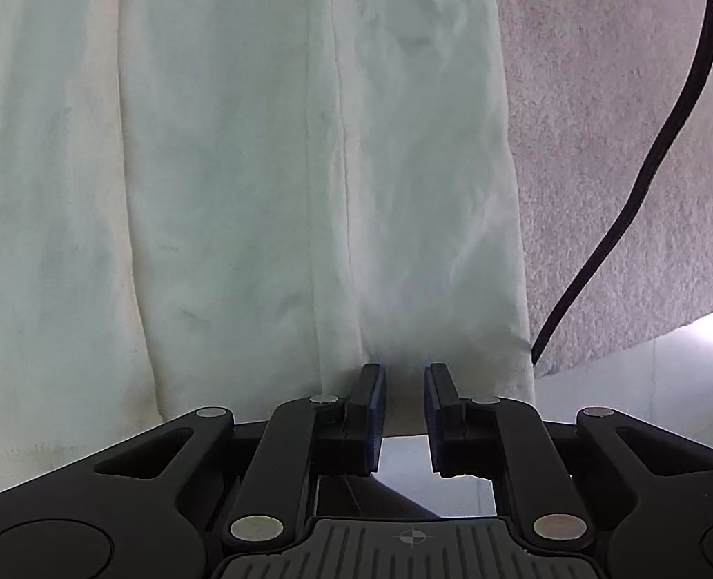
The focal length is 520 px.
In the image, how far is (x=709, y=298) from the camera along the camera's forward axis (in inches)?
9.57

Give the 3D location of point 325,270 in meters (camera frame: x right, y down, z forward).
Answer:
(-0.009, -0.005, 0.142)

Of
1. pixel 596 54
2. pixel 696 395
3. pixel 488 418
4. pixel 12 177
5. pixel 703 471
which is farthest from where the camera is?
pixel 696 395

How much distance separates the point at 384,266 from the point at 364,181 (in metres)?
0.024

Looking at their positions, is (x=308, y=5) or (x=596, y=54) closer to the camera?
(x=308, y=5)

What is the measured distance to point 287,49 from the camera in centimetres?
13.9

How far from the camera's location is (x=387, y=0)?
0.138 meters

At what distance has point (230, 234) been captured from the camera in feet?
0.470

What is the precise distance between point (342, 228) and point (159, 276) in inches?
2.17

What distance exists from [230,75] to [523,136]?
0.363 feet

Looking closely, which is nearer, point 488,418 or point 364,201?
point 488,418

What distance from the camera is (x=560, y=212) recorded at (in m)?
0.195

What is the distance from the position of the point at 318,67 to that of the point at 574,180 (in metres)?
0.120

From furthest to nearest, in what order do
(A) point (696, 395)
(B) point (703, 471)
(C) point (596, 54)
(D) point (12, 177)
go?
(A) point (696, 395), (C) point (596, 54), (D) point (12, 177), (B) point (703, 471)

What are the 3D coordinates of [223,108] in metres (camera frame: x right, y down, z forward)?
(-0.040, -0.053, 0.142)

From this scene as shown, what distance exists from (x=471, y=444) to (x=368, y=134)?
87mm

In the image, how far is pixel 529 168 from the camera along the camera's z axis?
186 mm

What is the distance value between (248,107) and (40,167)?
0.216 ft

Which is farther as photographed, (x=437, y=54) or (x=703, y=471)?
(x=437, y=54)

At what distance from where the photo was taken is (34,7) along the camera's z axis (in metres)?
0.117

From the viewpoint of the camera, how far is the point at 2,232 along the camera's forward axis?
0.125 metres

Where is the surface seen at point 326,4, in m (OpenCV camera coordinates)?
(-0.010, -0.084, 0.136)

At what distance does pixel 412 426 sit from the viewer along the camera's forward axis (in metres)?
0.149
